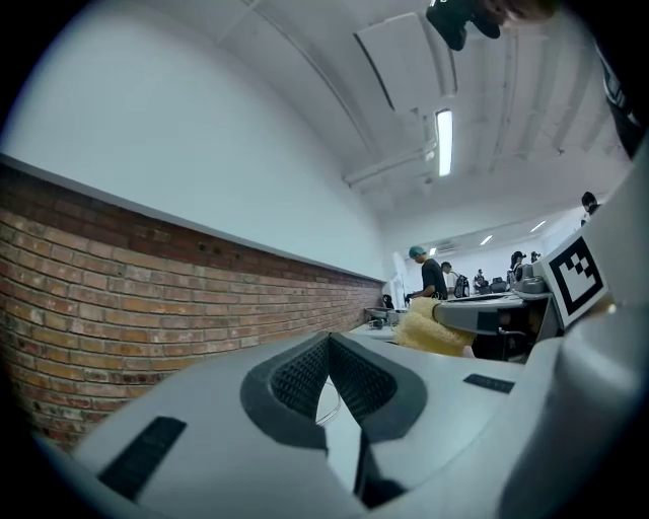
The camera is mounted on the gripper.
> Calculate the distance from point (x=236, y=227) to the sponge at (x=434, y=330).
Around 78.1 centimetres.
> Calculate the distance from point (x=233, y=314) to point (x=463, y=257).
Around 539.0 centimetres.
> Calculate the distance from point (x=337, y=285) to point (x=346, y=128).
Around 196.0 centimetres.
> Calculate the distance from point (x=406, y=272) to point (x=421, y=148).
Around 365.6 centimetres.
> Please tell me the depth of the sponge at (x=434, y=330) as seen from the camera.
The camera is 15.3 centimetres from the sponge at (x=434, y=330).
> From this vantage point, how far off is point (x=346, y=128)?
Point (x=346, y=128) sits about 160.6 centimetres away.
